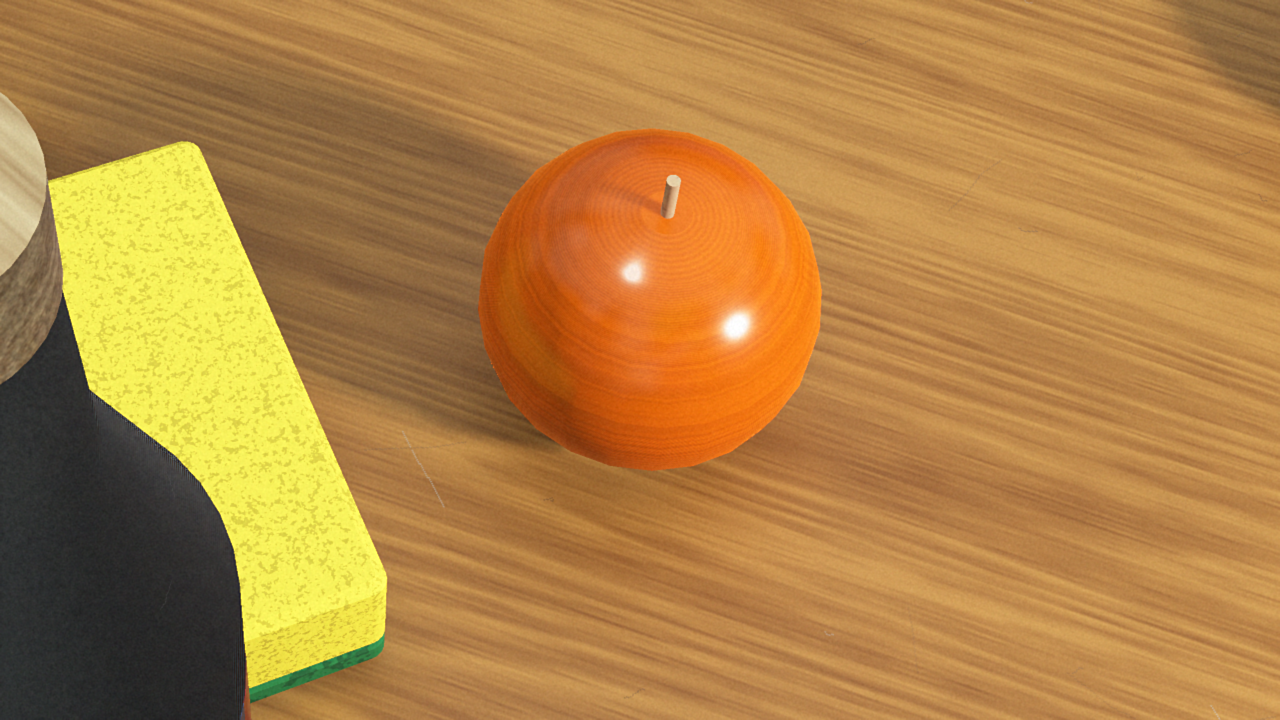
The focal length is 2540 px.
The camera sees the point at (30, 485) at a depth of 27 cm.
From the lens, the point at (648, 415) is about 45 cm away.
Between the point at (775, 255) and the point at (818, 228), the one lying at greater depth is the point at (818, 228).
